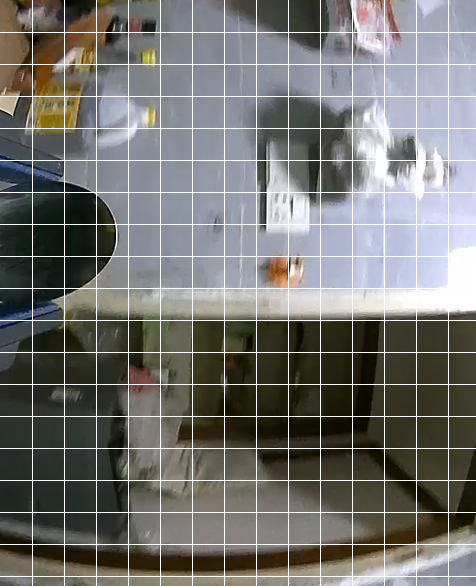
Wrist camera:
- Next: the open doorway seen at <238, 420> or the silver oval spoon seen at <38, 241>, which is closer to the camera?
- The silver oval spoon.
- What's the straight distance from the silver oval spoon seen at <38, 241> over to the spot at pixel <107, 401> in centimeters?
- Roughly 119.8 centimeters.
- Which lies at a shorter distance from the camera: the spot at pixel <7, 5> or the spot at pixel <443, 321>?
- The spot at pixel <7, 5>.
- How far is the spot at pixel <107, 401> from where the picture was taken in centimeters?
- Roughly 120.5 centimeters.
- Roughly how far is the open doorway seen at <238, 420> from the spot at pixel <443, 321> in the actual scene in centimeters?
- Roughly 112.8 centimeters.
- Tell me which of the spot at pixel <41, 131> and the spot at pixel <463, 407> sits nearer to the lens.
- The spot at pixel <41, 131>.
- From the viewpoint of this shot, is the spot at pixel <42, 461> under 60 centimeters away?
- No.
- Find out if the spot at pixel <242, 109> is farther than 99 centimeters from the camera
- No.
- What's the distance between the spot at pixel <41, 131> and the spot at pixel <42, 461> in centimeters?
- Roughly 98.6 centimeters.
